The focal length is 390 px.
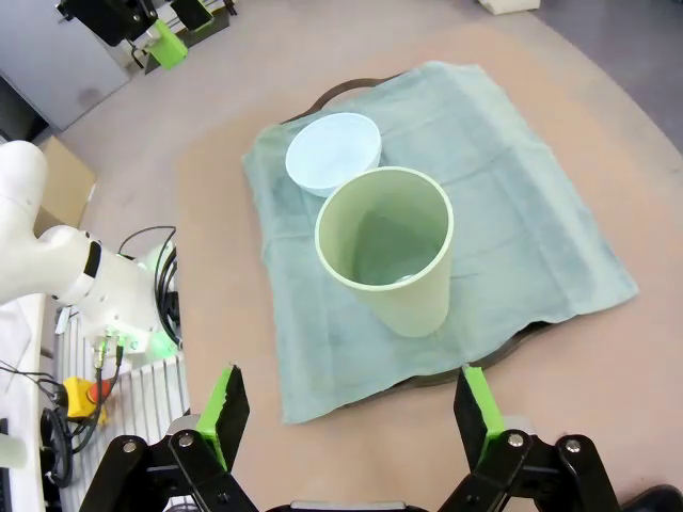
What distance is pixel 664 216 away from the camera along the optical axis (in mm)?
337

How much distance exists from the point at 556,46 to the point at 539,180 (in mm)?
1678

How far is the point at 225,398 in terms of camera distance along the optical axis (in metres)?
0.12

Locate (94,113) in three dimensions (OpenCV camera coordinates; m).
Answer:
(-2.288, -1.377, 2.802)

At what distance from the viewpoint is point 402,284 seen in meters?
0.21

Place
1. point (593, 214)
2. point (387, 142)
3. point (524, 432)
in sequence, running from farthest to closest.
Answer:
point (387, 142)
point (593, 214)
point (524, 432)

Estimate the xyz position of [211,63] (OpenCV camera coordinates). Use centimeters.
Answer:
(-97.9, -146.9, 243.8)

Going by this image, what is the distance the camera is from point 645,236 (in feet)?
1.10

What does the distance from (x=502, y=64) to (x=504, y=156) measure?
0.21m

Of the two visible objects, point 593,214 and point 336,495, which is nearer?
point 336,495

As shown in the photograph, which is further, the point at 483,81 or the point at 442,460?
the point at 483,81

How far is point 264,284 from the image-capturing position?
433 mm

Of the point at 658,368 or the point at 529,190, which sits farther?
the point at 529,190

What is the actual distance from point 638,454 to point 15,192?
72.2 cm

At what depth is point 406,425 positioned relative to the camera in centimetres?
32.5

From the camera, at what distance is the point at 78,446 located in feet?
1.67

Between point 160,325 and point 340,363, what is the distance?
375 mm

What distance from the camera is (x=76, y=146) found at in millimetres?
2607

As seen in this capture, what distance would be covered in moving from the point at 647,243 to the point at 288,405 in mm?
415

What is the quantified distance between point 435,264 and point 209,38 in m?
3.32

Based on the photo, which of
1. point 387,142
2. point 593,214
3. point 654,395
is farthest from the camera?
point 387,142

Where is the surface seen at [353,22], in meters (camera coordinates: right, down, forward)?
(0.049, -1.580, 2.183)

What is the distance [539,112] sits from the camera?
447 mm
